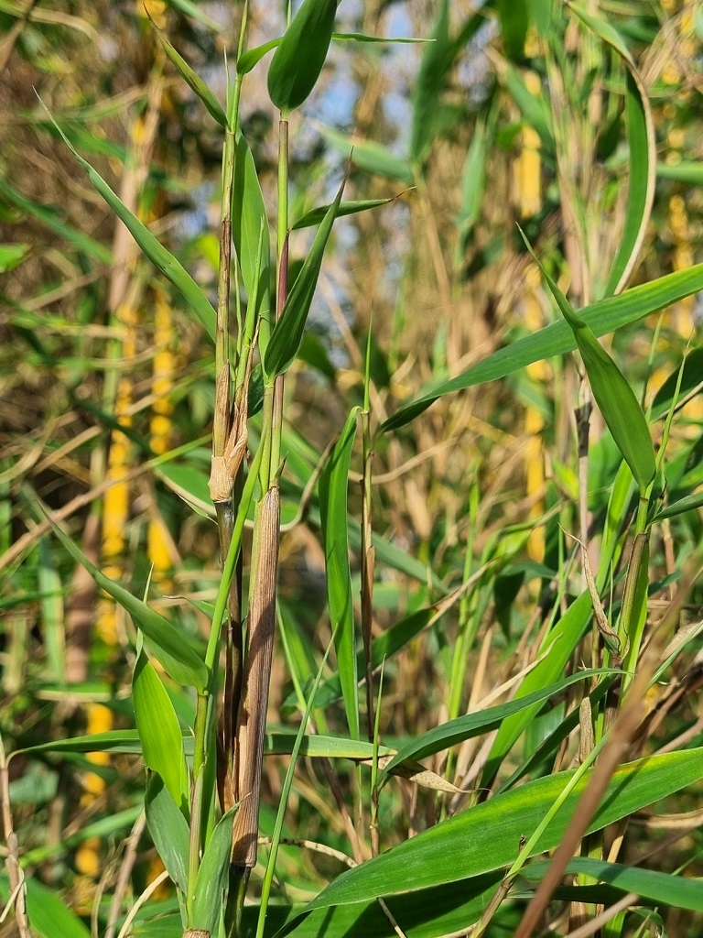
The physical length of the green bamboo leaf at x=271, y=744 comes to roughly 17.5 centimetres.
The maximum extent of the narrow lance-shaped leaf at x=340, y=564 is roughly 15.6 centimetres.
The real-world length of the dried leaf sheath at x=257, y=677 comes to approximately 15.4 centimetres.
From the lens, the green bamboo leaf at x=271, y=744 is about 62.0 centimetres away.
